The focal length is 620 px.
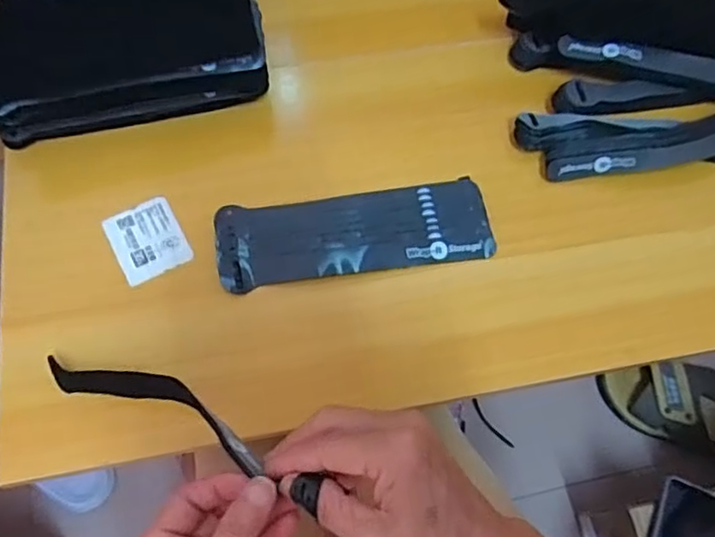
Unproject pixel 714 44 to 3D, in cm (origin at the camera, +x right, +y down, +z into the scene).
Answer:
(30.1, -18.9, 52.4)

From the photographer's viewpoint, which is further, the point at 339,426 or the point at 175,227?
the point at 175,227

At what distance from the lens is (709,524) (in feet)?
2.287

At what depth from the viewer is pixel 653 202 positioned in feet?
1.638

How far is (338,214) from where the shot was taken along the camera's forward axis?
0.468 meters

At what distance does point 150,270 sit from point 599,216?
1.145ft

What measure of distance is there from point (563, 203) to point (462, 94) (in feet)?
0.415

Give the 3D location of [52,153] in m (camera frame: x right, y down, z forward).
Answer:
(-0.236, -0.089, 0.482)

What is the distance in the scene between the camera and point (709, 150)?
0.482 m

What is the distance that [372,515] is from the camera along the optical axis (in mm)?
291

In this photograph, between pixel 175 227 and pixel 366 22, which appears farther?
pixel 366 22

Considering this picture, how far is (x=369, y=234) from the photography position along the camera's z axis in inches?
18.16

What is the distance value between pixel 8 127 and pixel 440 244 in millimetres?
329

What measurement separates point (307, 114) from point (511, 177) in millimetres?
181

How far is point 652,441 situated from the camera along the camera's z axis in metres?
0.886

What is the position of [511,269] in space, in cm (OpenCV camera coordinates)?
(11.8, 0.1, 47.7)

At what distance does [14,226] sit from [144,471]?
1.691 feet

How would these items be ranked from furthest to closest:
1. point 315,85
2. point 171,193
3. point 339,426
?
point 315,85, point 171,193, point 339,426

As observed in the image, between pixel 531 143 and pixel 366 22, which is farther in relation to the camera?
pixel 366 22

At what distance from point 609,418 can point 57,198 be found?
78.9 centimetres

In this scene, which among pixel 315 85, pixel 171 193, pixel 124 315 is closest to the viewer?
pixel 124 315

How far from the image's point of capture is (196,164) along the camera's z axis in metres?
0.501

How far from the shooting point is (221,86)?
482 mm
